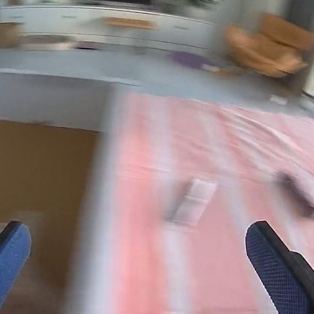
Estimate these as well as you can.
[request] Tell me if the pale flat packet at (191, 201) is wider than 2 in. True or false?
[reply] false
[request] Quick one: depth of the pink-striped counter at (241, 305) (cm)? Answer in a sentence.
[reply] In camera coordinates, the pink-striped counter at (241, 305) has a depth of 23.1 cm.
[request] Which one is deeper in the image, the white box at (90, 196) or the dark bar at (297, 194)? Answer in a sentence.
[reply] Measured from the camera, the farther of the dark bar at (297, 194) and the white box at (90, 196) is the dark bar.
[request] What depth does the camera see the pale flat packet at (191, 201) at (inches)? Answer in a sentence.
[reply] The pale flat packet at (191, 201) has a depth from the camera of 13.7 in.
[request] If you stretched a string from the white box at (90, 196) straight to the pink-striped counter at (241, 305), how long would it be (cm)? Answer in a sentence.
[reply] The actual distance between the white box at (90, 196) and the pink-striped counter at (241, 305) is close to 22.0 cm.
